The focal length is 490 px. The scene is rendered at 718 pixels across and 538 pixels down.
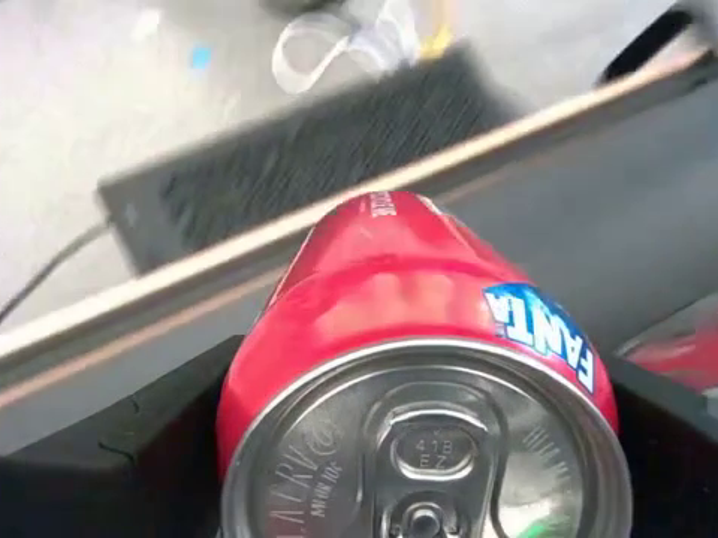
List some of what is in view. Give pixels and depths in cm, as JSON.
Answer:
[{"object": "red soda can", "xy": [404, 313], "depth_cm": 6.2}]

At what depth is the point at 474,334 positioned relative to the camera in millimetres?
60

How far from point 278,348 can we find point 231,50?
146.5 cm

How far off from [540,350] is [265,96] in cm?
138.5

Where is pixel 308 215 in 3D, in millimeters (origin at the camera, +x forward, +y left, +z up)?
(364, 37, 40)

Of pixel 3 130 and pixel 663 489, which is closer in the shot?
pixel 663 489

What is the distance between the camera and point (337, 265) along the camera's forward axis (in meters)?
0.078

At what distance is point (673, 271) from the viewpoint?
0.420 m

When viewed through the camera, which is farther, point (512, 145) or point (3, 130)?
point (3, 130)

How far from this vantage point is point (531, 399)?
0.061 meters

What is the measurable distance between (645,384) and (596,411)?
0.077ft

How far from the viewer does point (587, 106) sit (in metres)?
0.425

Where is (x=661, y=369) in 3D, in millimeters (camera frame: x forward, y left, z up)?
(349, -222, -74)

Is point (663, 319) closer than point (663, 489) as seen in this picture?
No

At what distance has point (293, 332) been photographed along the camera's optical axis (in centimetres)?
6.7

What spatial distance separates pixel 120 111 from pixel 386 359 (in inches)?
55.28

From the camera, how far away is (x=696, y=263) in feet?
1.396

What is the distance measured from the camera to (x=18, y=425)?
307 mm
